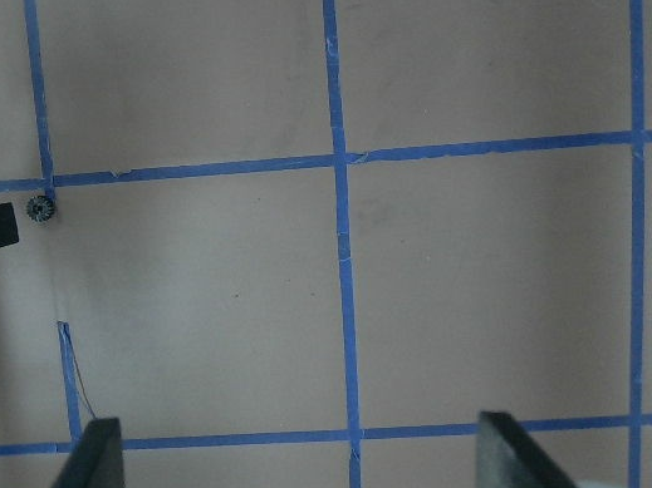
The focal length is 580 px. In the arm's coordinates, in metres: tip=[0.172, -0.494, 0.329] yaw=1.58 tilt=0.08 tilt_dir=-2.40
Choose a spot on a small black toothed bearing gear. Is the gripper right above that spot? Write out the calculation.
Small black toothed bearing gear: pixel (42, 208)
Spot straight below the gripper: (289, 265)
Offset right in the image: about -0.209 m
Offset up in the image: about 0.052 m
Image right, in the arm's axes = (cos(yaw), sin(yaw)) = (cos(1.58), sin(1.58)) = (-0.009, 1.000)
Image up, in the arm's axes = (-sin(yaw), cos(yaw)) = (-1.000, -0.009)
Move = offset right * image right + offset up * image up = -0.209 * (-0.009, 1.000) + 0.052 * (-1.000, -0.009) = (-0.050, -0.209) m
Goal = tip + move = (0.172, -0.494) + (-0.050, -0.209) = (0.122, -0.703) m
Distance to move = sqrt((-0.050)^2 + (-0.209)^2) = 0.215 m
Lined up (within 0.02 m)? 0.215 >= 0.02, so no
